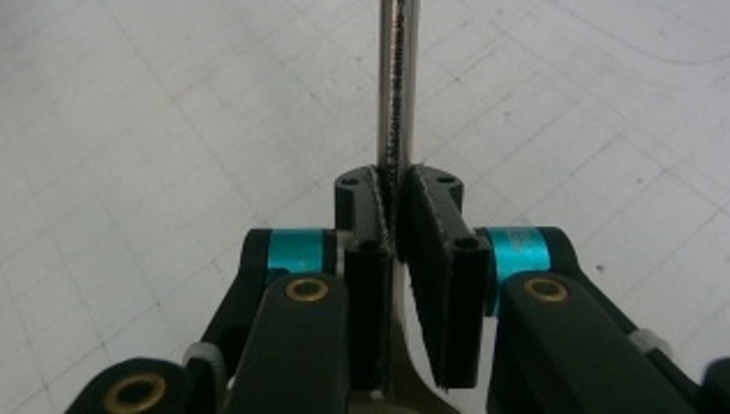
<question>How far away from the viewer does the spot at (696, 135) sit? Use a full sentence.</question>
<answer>The range from the camera to the spot at (696, 135) is 178 mm.</answer>
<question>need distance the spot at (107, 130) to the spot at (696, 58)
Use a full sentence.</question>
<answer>The actual distance between the spot at (107, 130) and the spot at (696, 58) is close to 241 mm.</answer>
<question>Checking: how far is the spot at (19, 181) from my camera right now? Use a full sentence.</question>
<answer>The distance from the camera to the spot at (19, 181) comes out to 212 mm.</answer>
